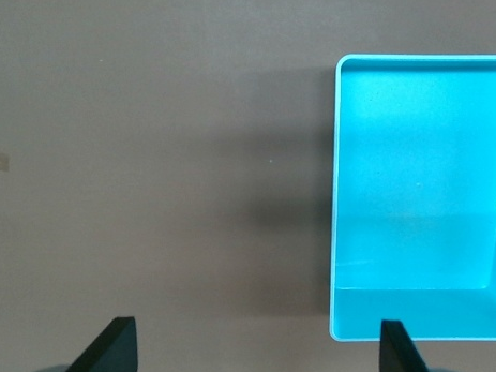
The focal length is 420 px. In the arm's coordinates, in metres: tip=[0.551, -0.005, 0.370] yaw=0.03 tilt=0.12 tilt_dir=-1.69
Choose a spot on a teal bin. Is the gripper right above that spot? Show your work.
Teal bin: at (452, 145)
Spot straight below the gripper: (282, 158)
Offset right in the picture ≈ 0.215 m
Offset up in the picture ≈ 0.015 m
Picture right, in the arm's axes = (cos(yaw), sin(yaw)) = (cos(0.03), sin(0.03)) = (1.000, 0.030)
Picture up, in the arm's axes = (-sin(yaw), cos(yaw)) = (-0.030, 1.000)
Move = offset right × picture right + offset up × picture up = 0.215 × (1.000, 0.030) + 0.015 × (-0.030, 1.000) = (0.215, 0.021) m
Target = tip + move = (0.551, -0.005) + (0.215, 0.021) = (0.766, 0.016) m
Distance to move = √(0.215² + 0.021²) = 0.216 m
Lined up (within 0.02 m)? 0.216 ≥ 0.02, so no
